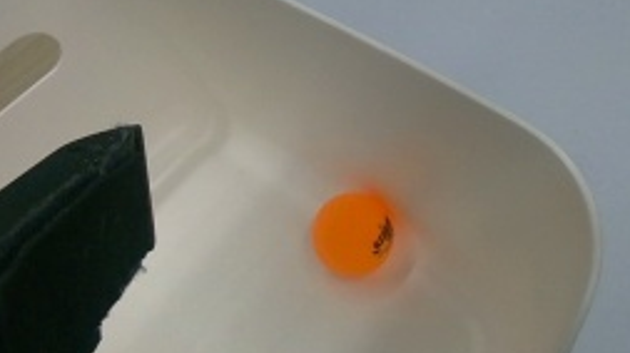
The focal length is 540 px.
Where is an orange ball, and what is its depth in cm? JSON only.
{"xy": [352, 232], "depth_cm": 25.9}
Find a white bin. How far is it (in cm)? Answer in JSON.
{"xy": [290, 115], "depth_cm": 27.1}
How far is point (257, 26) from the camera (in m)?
0.214
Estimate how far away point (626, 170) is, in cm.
29.1
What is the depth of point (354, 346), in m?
0.259
